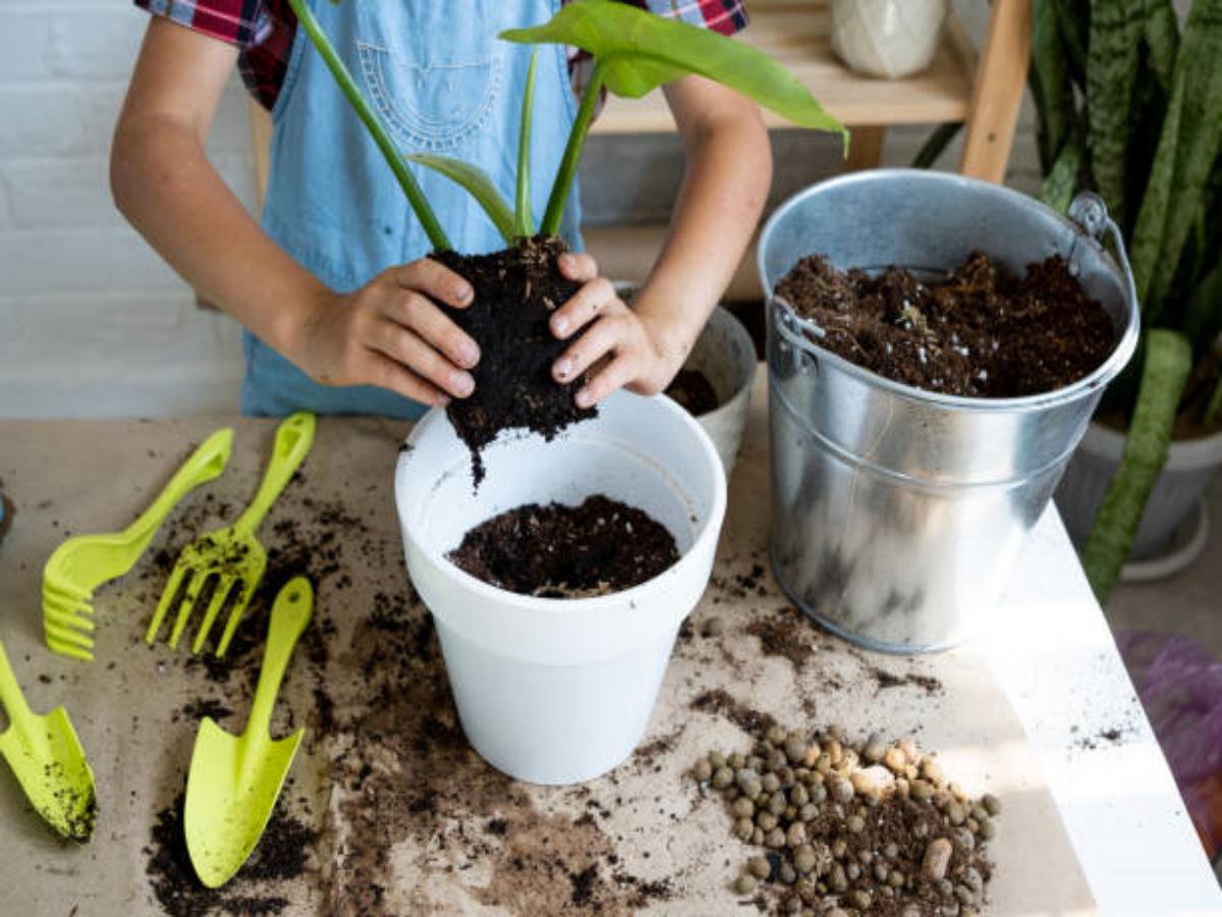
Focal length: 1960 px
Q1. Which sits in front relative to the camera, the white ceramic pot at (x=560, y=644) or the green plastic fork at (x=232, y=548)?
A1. the white ceramic pot

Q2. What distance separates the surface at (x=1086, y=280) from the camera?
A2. 1.31 metres

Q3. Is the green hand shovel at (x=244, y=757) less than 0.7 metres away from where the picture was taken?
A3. no

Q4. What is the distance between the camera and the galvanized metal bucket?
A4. 1.19 metres

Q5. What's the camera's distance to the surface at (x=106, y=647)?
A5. 1.24 metres

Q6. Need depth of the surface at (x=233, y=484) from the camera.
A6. 1.35 metres

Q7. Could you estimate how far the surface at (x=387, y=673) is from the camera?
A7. 1.24 metres

